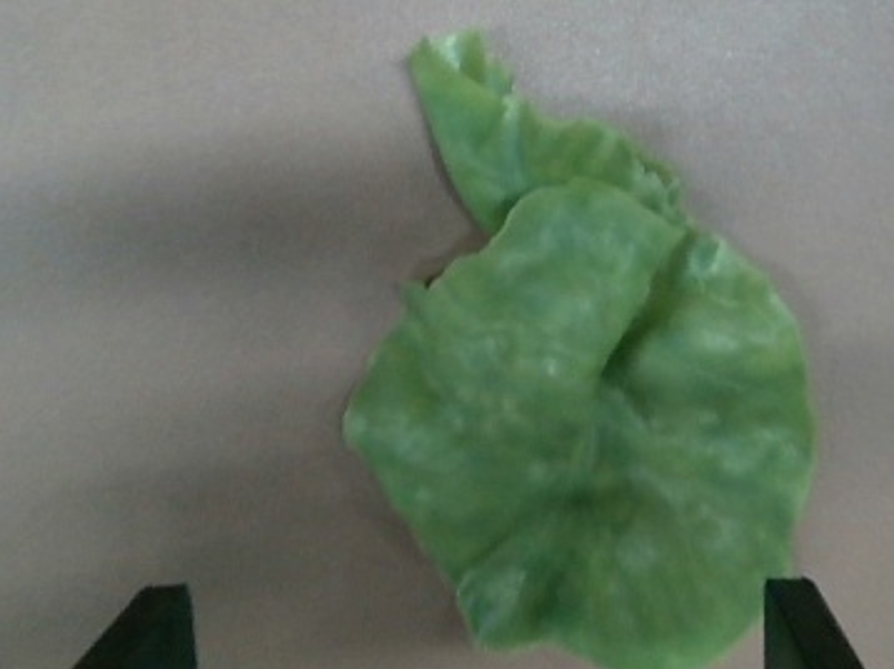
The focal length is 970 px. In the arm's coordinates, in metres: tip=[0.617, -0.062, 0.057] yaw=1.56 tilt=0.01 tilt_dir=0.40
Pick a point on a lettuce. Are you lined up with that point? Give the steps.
Lettuce: pixel (590, 438)
Where the gripper would land: (491, 501)
Gap right in the picture ~ 0.021 m
Gap up in the picture ~ 0.014 m
Picture right, in the arm's axes = (cos(yaw), sin(yaw)) = (cos(1.56), sin(1.56)) = (0.011, 1.000)
Picture up, in the arm's axes = (-sin(yaw), cos(yaw)) = (-1.000, 0.011)
Move = gap right * picture right + gap up * picture up = 0.021 * (0.011, 1.000) + 0.014 * (-1.000, 0.011) = (-0.014, 0.021) m
Goal = tip + move = (0.617, -0.062) + (-0.014, 0.021) = (0.603, -0.041) m
Distance to move = sqrt((-0.014)**2 + 0.021**2) = 0.025 m
Lined up (within 0.02 m)? 0.025 >= 0.02, so no
